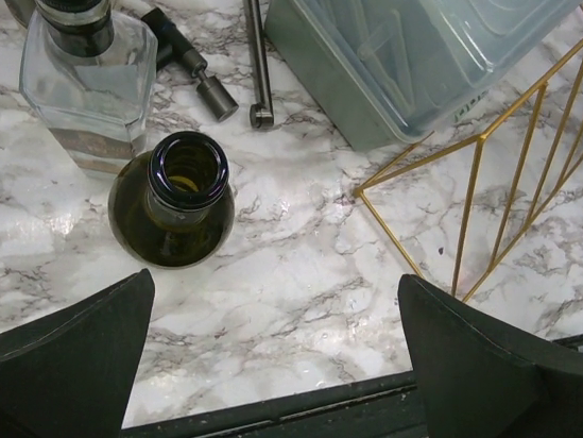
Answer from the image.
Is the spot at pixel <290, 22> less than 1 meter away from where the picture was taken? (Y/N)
Y

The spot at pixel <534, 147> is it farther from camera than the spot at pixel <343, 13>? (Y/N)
Y

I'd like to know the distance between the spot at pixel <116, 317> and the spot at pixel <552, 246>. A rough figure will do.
0.64 meters

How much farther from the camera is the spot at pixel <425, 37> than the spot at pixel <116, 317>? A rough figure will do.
0.21 meters

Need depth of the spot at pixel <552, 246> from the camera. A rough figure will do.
0.59 meters

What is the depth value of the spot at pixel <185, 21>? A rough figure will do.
0.45 meters

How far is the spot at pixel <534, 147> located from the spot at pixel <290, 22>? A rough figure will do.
0.41 meters

